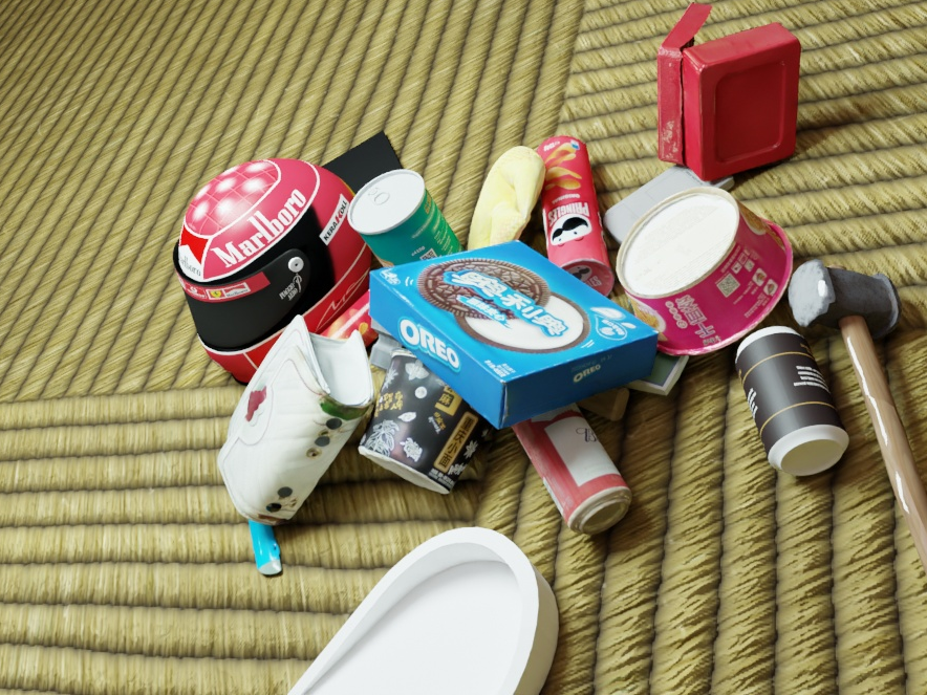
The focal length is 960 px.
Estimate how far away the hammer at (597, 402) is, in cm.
105.4
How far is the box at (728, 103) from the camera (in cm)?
108.8
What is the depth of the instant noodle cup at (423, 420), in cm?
99.7
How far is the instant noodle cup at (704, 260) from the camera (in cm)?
96.5
